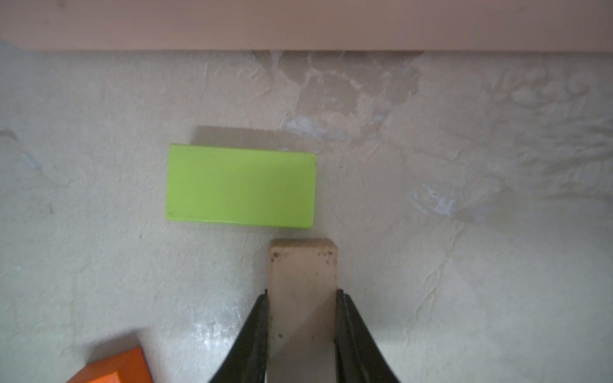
Range to point 294,315? Answer: 3.4 in
How far off is point 144,137 from point 522,243? Answer: 7.6 in
Tell me the distance from the viewpoint to point 522,243. Answer: 4.2 in
